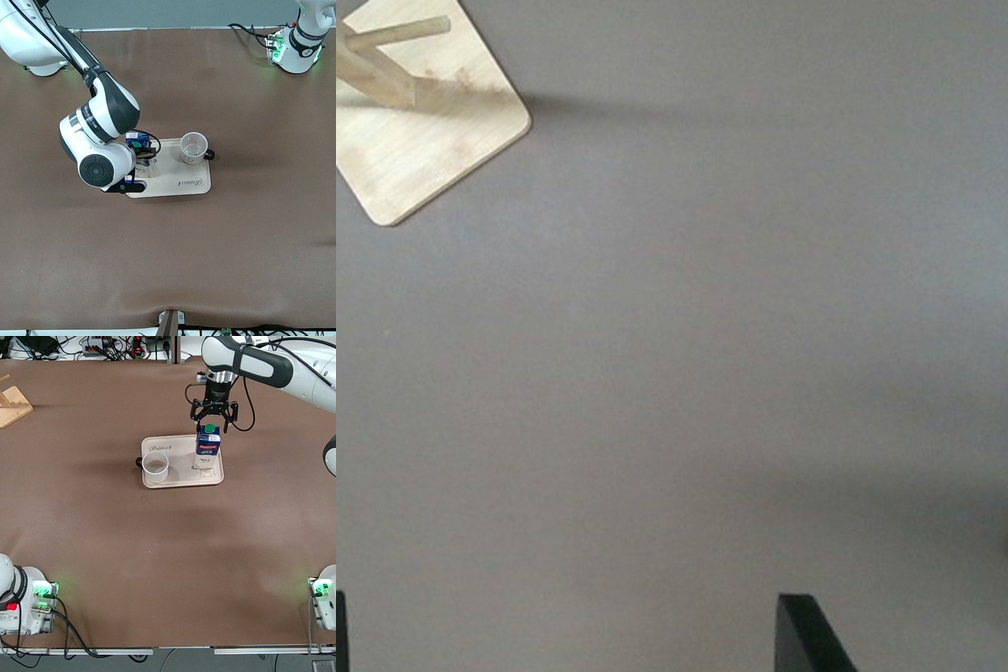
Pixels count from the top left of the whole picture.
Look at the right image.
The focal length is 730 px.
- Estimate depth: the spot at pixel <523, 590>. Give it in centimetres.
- 63.1 centimetres
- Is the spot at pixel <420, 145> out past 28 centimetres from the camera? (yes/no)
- yes
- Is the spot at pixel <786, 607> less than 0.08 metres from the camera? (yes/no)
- no
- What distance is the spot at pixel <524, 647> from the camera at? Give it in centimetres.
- 63.5 centimetres
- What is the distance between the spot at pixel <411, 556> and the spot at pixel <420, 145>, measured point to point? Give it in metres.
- 0.360 metres
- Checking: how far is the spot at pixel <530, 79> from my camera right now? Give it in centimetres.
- 60.0 centimetres
